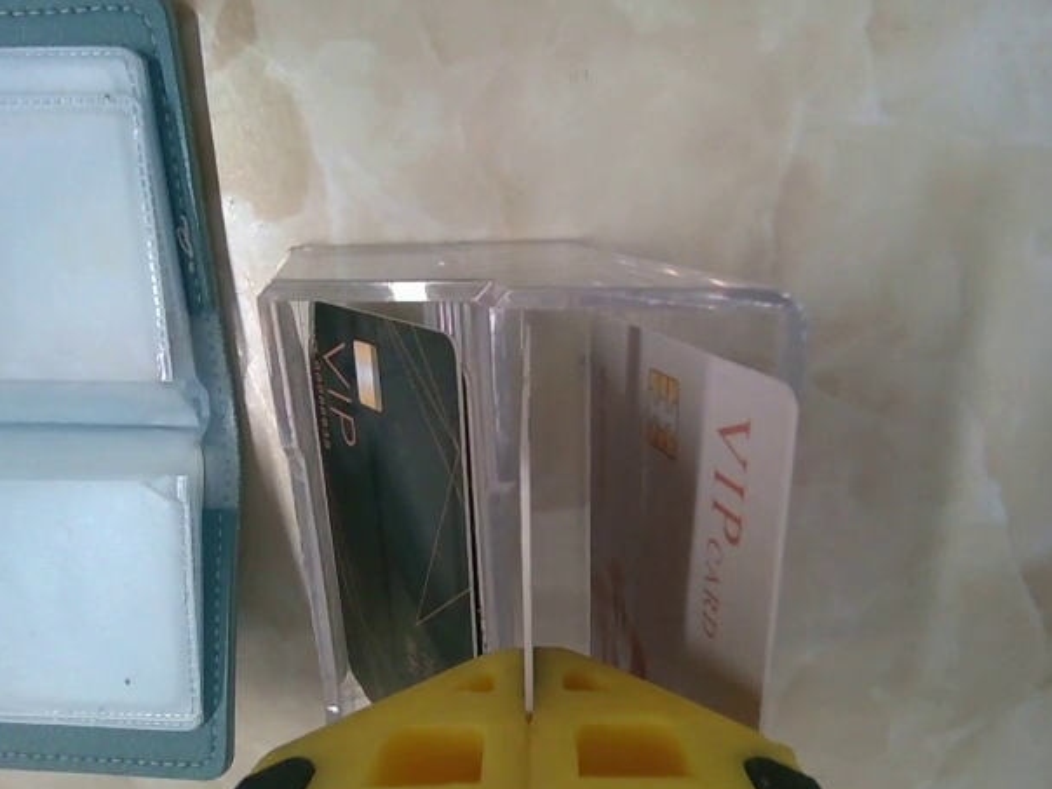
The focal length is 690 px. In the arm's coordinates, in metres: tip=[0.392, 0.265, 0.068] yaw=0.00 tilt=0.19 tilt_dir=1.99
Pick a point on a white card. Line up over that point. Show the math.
White card: pixel (720, 521)
Going straight down, the gripper lands at: (550, 518)
Offset right in the picture ≈ 0.023 m
Offset up in the picture ≈ 0.026 m
Picture right, in the arm's axes = (cos(yaw), sin(yaw)) = (cos(0.00), sin(0.00)) = (1.000, 0.000)
Picture up, in the arm's axes = (-sin(yaw), cos(yaw)) = (0.000, 1.000)
Move = offset right * picture right + offset up * picture up = 0.023 * (1.000, 0.000) + 0.026 * (0.000, 1.000) = (0.023, 0.026) m
Target = tip + move = (0.392, 0.265) + (0.023, 0.026) = (0.415, 0.291) m
Distance to move = sqrt(0.023^2 + 0.026^2) = 0.035 m
Lined up to begin with (within 0.02 m)? 0.035 >= 0.02, so no
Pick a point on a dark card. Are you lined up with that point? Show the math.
Dark card: pixel (396, 507)
Going straight down, the gripper lands at: (550, 518)
Offset right in the picture ≈ -0.024 m
Offset up in the picture ≈ 0.015 m
Picture right, in the arm's axes = (cos(yaw), sin(yaw)) = (cos(0.00), sin(0.00)) = (1.000, 0.000)
Picture up, in the arm's axes = (-sin(yaw), cos(yaw)) = (0.000, 1.000)
Move = offset right * picture right + offset up * picture up = -0.024 * (1.000, 0.000) + 0.015 * (0.000, 1.000) = (-0.024, 0.015) m
Target = tip + move = (0.392, 0.265) + (-0.024, 0.015) = (0.368, 0.280) m
Distance to move = sqrt((-0.024)^2 + 0.015^2) = 0.028 m
Lined up (within 0.02 m)? 0.028 >= 0.02, so no
